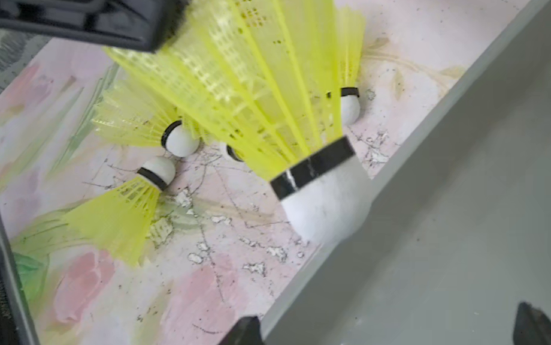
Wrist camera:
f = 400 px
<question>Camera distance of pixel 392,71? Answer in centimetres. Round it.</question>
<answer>About 30 cm</answer>
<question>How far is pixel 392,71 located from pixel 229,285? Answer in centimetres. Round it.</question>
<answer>About 19 cm</answer>
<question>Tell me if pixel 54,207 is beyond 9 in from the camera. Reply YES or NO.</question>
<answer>YES</answer>
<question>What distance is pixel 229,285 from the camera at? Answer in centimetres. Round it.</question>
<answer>About 33 cm</answer>
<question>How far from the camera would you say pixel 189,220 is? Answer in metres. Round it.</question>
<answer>About 0.37 m</answer>
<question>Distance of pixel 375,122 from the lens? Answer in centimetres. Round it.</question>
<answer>About 30 cm</answer>
